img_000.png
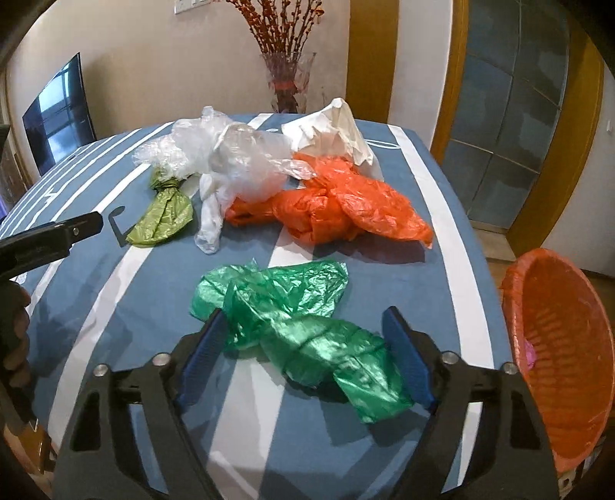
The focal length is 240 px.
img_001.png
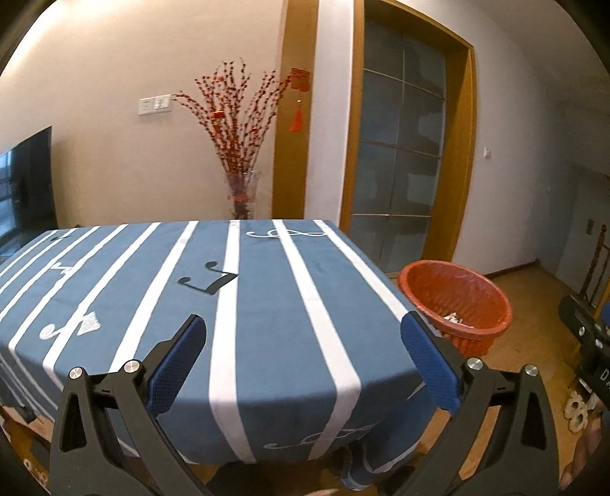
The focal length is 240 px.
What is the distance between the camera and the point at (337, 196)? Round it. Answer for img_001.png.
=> Maybe 119 centimeters.
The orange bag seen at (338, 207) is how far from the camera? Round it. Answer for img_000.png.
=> That's 15 centimeters.
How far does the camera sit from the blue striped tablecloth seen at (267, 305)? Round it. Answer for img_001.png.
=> I'd estimate 34 centimeters.
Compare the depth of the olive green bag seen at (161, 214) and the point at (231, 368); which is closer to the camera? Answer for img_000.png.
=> The point at (231, 368) is closer to the camera.
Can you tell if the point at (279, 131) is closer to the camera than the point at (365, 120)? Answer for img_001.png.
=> Yes.
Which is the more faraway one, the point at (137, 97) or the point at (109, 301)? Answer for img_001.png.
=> Farther: the point at (137, 97)
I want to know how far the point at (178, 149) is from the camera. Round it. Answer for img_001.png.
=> 90 centimeters, roughly.
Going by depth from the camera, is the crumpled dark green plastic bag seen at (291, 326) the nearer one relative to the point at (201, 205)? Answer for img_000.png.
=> Yes.
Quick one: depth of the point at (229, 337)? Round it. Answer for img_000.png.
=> Approximately 11 centimeters.
